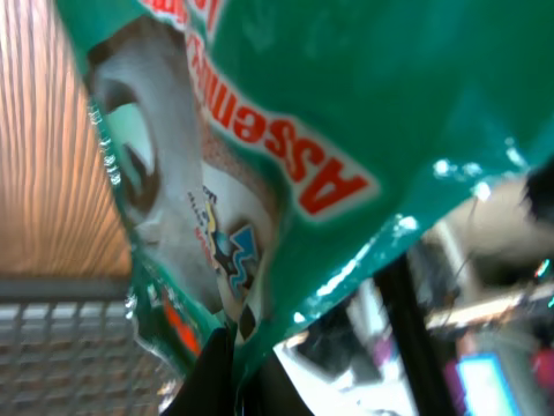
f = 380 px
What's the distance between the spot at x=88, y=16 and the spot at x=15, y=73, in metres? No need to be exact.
Looks like 0.07 m.
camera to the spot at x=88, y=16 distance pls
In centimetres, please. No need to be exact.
I'd estimate 18 cm.
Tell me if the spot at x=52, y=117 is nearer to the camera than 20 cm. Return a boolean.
False
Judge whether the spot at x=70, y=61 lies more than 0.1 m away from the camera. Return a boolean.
True
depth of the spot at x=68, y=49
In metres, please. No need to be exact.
About 0.20 m from the camera.
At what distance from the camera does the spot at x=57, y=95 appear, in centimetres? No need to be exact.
23 cm from the camera.
